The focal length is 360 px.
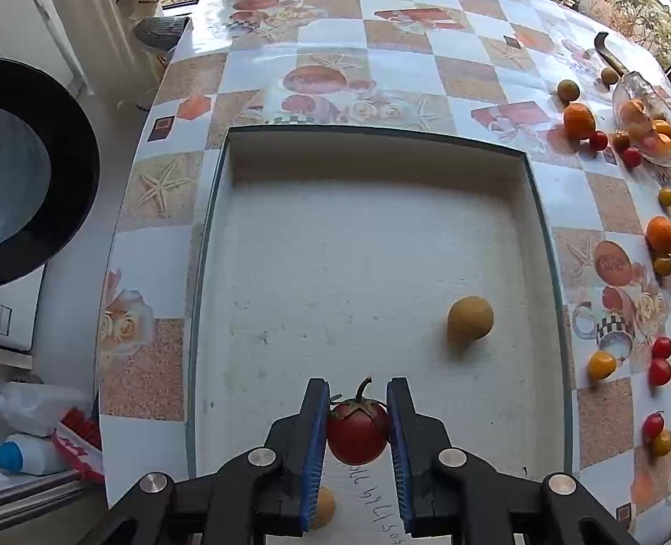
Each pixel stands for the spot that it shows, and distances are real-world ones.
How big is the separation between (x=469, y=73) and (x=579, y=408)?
31.3 cm

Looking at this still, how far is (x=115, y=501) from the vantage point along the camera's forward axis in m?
0.165

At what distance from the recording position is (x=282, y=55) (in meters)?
0.288

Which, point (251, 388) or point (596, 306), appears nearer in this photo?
point (251, 388)

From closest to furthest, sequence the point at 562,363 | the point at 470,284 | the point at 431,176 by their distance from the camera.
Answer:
the point at 562,363
the point at 470,284
the point at 431,176

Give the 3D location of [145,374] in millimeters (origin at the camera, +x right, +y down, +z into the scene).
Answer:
(-119, 61, 195)

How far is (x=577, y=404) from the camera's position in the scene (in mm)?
200

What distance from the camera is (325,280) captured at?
0.706 ft

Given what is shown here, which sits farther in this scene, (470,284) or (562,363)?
(470,284)

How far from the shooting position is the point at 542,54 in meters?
0.329

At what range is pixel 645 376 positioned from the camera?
208 mm

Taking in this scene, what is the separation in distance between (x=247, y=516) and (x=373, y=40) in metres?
0.376

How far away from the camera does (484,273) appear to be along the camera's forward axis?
0.224 meters

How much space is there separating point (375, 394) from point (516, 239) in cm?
14.9

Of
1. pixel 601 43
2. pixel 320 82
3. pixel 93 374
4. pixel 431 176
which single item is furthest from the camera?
pixel 93 374

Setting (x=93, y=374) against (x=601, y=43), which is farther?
(x=93, y=374)

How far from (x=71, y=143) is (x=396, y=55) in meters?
0.451

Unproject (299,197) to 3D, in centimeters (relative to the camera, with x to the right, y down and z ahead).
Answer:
(-2.4, -5.0, 23.4)

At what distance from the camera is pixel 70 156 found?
41.0 centimetres

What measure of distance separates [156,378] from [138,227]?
106 millimetres

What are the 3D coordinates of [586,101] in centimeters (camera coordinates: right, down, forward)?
(28.6, -20.7, 30.7)

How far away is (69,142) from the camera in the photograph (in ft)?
1.279

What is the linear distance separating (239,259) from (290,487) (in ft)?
0.554
